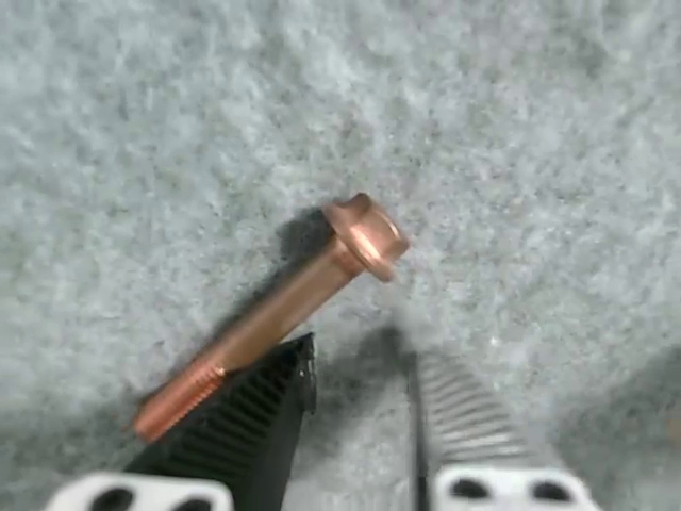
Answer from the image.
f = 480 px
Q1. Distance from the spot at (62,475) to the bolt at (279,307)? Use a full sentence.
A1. The distance of the bolt at (279,307) from the spot at (62,475) is about 2.9 in.

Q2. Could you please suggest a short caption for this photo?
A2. Gripper beside a flanged bolt

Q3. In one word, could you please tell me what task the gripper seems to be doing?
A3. Grasping

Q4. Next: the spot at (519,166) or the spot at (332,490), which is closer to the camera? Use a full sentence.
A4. Looking at the spot at (519,166) and the spot at (332,490), the camera sits closer to the spot at (519,166).

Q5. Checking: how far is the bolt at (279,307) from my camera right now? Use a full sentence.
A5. The scene depth at the bolt at (279,307) is 4.1 in.

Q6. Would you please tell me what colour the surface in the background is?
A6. The surface is a mottled light grey.

